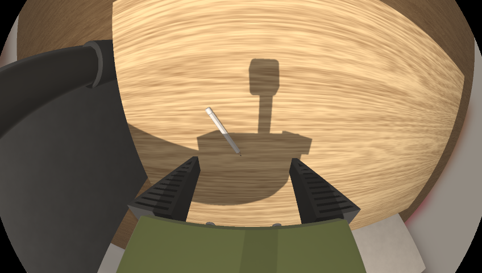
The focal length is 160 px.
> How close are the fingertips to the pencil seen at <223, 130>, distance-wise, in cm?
10.3 centimetres.
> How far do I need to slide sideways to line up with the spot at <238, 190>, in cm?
Left 1.2 centimetres.
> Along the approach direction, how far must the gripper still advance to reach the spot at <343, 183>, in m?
0.104 metres.
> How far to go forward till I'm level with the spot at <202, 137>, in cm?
10.4 centimetres.
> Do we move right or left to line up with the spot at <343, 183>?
Right.
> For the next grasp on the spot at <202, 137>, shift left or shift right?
Left.
